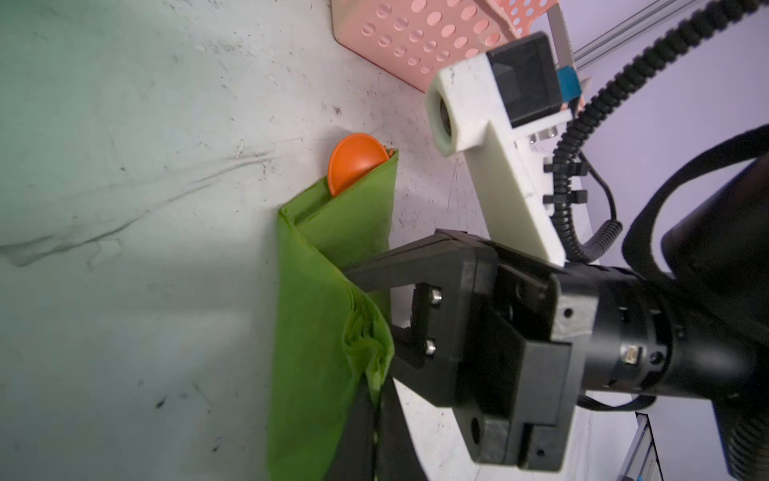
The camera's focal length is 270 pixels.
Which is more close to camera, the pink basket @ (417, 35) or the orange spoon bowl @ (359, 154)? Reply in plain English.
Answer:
Of the pink basket @ (417, 35) and the orange spoon bowl @ (359, 154), the shallower in depth is the orange spoon bowl.
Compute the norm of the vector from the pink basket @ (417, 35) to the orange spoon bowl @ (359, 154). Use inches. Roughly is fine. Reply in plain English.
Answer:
The direct distance between the pink basket @ (417, 35) and the orange spoon bowl @ (359, 154) works out to 4 inches.
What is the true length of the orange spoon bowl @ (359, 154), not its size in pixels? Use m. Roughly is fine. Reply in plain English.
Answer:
The real-world length of the orange spoon bowl @ (359, 154) comes to approximately 0.04 metres.
